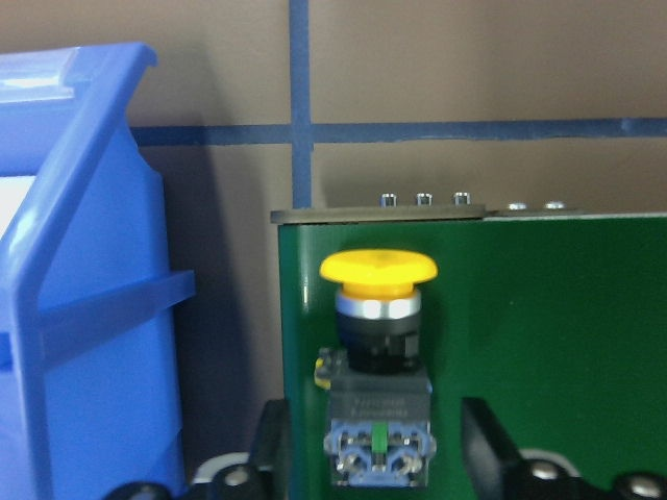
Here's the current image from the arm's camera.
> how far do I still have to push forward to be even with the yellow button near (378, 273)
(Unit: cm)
1.1 centimetres
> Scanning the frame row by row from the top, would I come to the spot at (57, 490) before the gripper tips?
no
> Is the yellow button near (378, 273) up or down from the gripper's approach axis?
up
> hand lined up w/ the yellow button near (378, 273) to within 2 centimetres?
no
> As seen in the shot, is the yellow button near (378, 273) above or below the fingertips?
above
